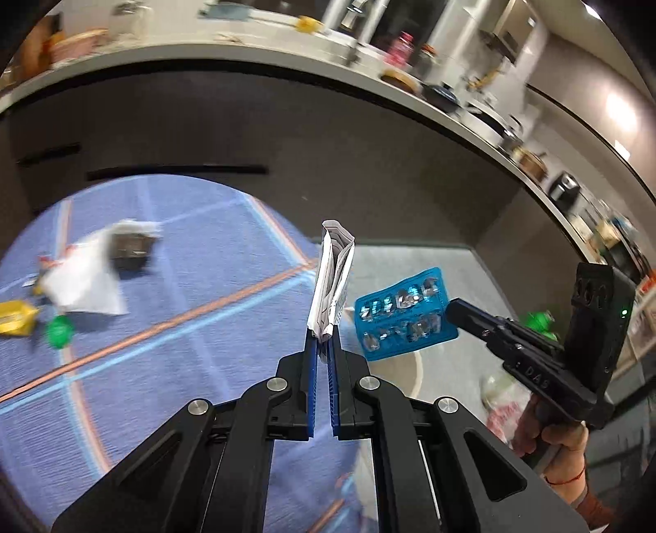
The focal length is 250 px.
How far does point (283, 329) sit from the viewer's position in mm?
256

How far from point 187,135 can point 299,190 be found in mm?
459

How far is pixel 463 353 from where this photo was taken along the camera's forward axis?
3.659 ft

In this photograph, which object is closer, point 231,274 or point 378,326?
point 378,326

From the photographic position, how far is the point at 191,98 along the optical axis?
1.628ft

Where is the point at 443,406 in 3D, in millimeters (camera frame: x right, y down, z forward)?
(36, 39, 62)

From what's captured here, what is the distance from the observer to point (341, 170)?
0.883m

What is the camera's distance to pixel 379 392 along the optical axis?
0.234 feet

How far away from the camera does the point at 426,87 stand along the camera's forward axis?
1026mm

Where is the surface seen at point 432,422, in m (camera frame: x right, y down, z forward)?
(0.034, 0.045, 0.062)

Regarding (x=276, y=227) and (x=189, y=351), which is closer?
(x=189, y=351)

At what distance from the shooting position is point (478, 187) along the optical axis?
3.905ft

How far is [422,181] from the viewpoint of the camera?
1043mm

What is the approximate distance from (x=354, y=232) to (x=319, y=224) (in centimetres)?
20.7

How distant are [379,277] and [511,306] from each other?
1.153m

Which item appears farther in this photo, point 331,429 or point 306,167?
point 306,167

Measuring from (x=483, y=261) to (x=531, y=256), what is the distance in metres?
0.428

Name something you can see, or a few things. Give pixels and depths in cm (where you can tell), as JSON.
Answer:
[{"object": "counter", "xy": [286, 135], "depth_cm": 70.3}, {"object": "blue-clothed round table", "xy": [184, 327], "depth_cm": 22.0}, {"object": "yellow packet", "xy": [14, 324]}, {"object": "blue blister pack", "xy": [404, 313], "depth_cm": 22.6}, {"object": "folded white printed leaflet", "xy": [332, 283]}, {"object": "dark wrapper", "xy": [133, 246], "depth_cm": 21.6}]
